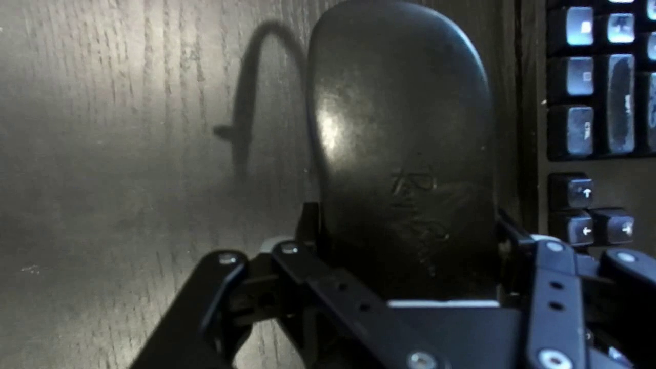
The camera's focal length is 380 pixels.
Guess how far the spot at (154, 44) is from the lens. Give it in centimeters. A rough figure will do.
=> 20 cm
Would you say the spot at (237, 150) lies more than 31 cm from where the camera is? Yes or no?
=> no
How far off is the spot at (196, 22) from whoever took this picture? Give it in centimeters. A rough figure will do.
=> 20 cm
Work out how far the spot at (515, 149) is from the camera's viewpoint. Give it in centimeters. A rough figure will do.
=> 21 cm
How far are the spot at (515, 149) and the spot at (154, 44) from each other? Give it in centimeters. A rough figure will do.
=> 21 cm
